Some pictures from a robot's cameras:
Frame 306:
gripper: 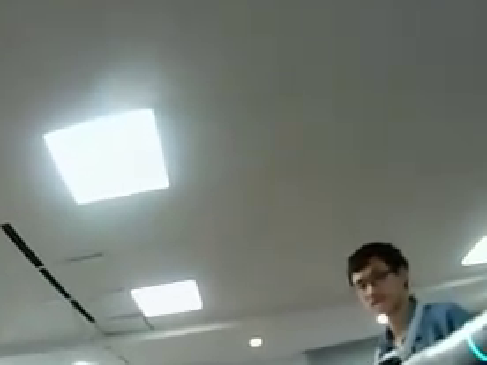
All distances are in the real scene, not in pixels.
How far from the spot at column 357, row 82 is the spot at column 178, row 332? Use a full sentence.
The direct distance between the spot at column 178, row 332 and the spot at column 357, row 82 works out to 315 centimeters.

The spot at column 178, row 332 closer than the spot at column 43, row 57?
No.

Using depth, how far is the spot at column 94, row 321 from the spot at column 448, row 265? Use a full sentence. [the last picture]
The distance of the spot at column 94, row 321 from the spot at column 448, row 265 is about 419 centimeters.

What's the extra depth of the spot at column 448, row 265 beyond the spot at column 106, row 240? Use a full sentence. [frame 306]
The spot at column 448, row 265 sits deeper in the scene than the spot at column 106, row 240, by 156 centimeters.

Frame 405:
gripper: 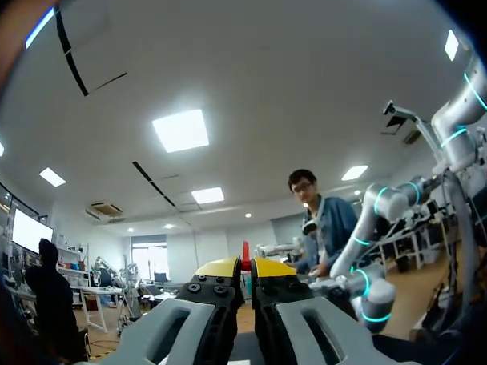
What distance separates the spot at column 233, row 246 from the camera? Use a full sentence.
From the viewpoint of this photo, the spot at column 233, row 246 is 493 centimeters away.

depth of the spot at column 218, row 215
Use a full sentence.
The picture puts the spot at column 218, row 215 at a depth of 429 centimeters.

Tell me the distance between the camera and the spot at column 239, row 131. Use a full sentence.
In this image, the depth of the spot at column 239, row 131 is roughly 212 centimeters.

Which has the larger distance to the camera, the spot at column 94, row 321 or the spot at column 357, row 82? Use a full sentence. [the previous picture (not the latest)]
Ranking the spot at column 94, row 321 and the spot at column 357, row 82 by depth, the farther comes out as the spot at column 94, row 321.

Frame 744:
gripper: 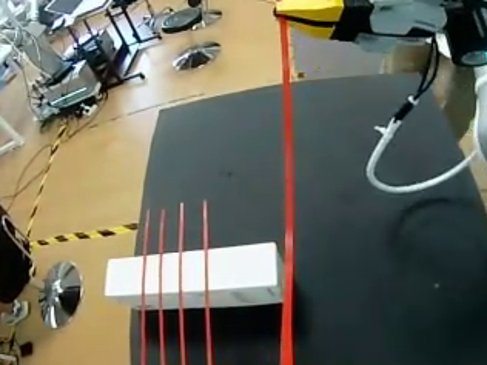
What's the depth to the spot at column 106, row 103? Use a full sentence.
The range from the camera to the spot at column 106, row 103 is 241 centimeters.

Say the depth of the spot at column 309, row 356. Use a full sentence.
Looking through the camera, the spot at column 309, row 356 is about 44 centimeters away.

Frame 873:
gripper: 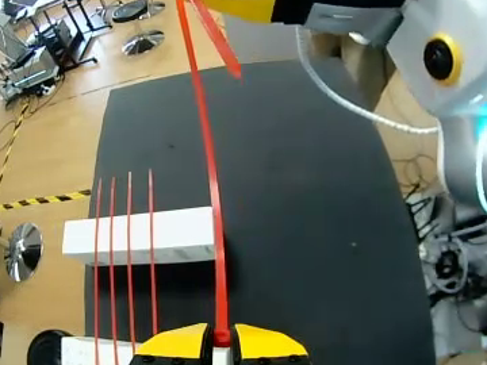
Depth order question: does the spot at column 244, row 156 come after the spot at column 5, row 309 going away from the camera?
No.

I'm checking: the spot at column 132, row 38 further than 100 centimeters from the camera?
Yes.

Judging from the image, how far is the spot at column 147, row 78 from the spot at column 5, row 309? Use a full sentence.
The vector from the spot at column 147, row 78 to the spot at column 5, row 309 has a length of 189 centimeters.

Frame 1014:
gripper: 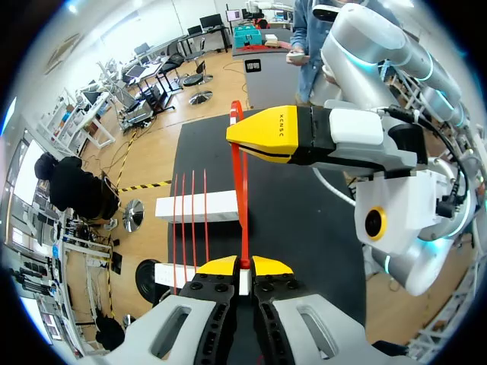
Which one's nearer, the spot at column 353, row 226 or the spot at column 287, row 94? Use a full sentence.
Between the spot at column 353, row 226 and the spot at column 287, row 94, the one more in the foreground is the spot at column 353, row 226.

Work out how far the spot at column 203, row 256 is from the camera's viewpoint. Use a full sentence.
From the look of it, the spot at column 203, row 256 is 49 centimeters from the camera.

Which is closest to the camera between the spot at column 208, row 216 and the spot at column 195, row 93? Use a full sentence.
Of the spot at column 208, row 216 and the spot at column 195, row 93, the lower depth value goes to the spot at column 208, row 216.

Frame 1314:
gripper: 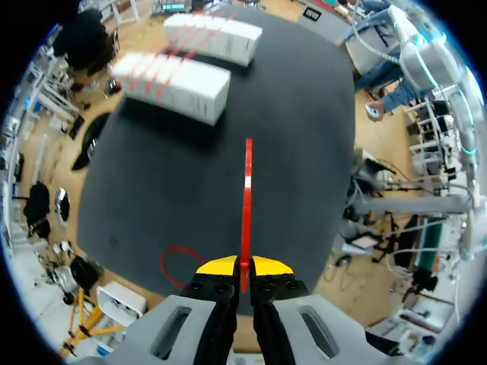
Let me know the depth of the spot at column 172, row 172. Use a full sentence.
In camera coordinates, the spot at column 172, row 172 has a depth of 30 centimeters.

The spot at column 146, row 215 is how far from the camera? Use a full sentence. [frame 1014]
The distance between the lens and the spot at column 146, row 215 is 143 centimeters.

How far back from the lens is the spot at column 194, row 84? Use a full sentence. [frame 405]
The distance between the lens and the spot at column 194, row 84 is 139 centimeters.

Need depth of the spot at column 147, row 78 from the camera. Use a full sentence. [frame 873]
The distance from the camera to the spot at column 147, row 78 is 195 centimeters.

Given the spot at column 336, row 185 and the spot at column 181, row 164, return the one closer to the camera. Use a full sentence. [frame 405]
In the depth comparison of the spot at column 336, row 185 and the spot at column 181, row 164, the closer one is the spot at column 181, row 164.

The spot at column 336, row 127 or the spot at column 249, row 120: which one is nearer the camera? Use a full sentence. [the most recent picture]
Looking at the spot at column 336, row 127 and the spot at column 249, row 120, the camera sits closer to the spot at column 249, row 120.

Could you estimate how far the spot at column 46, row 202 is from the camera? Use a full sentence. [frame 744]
From the lens, the spot at column 46, row 202 is about 198 centimeters away.

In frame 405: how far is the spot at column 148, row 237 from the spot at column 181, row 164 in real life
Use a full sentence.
The estimated distance from the spot at column 148, row 237 to the spot at column 181, row 164 is 415 centimeters.

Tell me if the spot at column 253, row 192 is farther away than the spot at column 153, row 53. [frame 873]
No.

